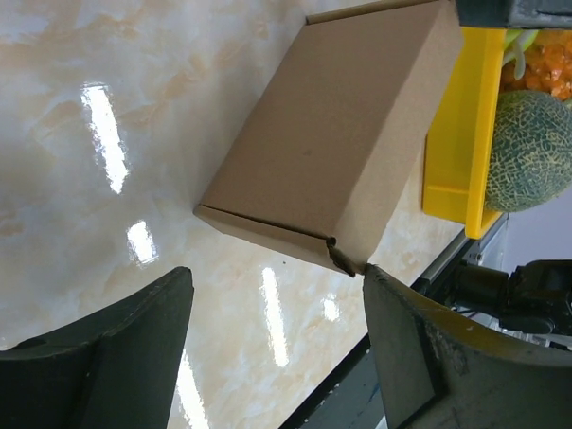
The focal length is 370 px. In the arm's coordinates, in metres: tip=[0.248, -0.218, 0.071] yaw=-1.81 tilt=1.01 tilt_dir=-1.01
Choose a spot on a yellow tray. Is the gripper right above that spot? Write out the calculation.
Yellow tray: at (459, 137)
Spot straight below the gripper: (191, 248)
Offset right in the picture ≈ 0.272 m
Offset up in the picture ≈ 0.057 m
Picture right, in the arm's axes = (cos(yaw), sin(yaw)) = (cos(-1.81), sin(-1.81)) = (-0.237, -0.972)
Picture up, in the arm's axes = (-sin(yaw), cos(yaw)) = (0.972, -0.237)
Move = offset right × picture right + offset up × picture up = 0.272 × (-0.237, -0.972) + 0.057 × (0.972, -0.237) = (-0.009, -0.278) m
Goal = tip + move = (0.248, -0.218) + (-0.009, -0.278) = (0.239, -0.496) m
Distance to move = √((-0.009)² + (-0.278)²) = 0.278 m
Lined up (within 0.02 m)? 0.278 ≥ 0.02, so no
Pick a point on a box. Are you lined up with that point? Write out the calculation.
Box: at (308, 185)
Spot straight below the gripper: (191, 248)
Offset right in the picture ≈ 0.016 m
Offset up in the picture ≈ 0.035 m
Picture right, in the arm's axes = (cos(yaw), sin(yaw)) = (cos(-1.81), sin(-1.81)) = (-0.237, -0.972)
Picture up, in the arm's axes = (-sin(yaw), cos(yaw)) = (0.972, -0.237)
Move = offset right × picture right + offset up × picture up = 0.016 × (-0.237, -0.972) + 0.035 × (0.972, -0.237) = (0.030, -0.024) m
Goal = tip + move = (0.248, -0.218) + (0.030, -0.024) = (0.278, -0.242) m
Distance to move = √(0.030² + (-0.024)²) = 0.038 m
Lined up (within 0.02 m)? 0.038 ≥ 0.02, so no
